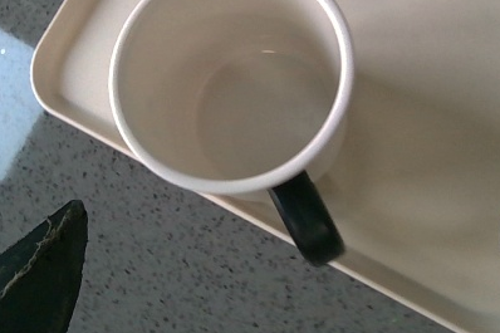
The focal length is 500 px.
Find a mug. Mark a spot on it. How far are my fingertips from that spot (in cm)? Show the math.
Where the fingertips would meet: at (293, 217), depth ~ 10.0 cm
Mug: at (233, 73), depth ~ 28.1 cm
Forward = object depth - fingertip depth = 28.1 - 10.0 = 18.1 cm
Right of the fingertips ~ -2.0 cm
Down from the fingertips ~ -4.0 cm
Straight-line distance = sqrt(forward**2 + right**2 + down**2) = sqrt(18.1**2 + (-2.0)**2 + (-4.0)**2) = 18.6 cm
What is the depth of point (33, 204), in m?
0.288
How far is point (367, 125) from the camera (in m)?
0.260
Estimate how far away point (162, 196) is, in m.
0.273
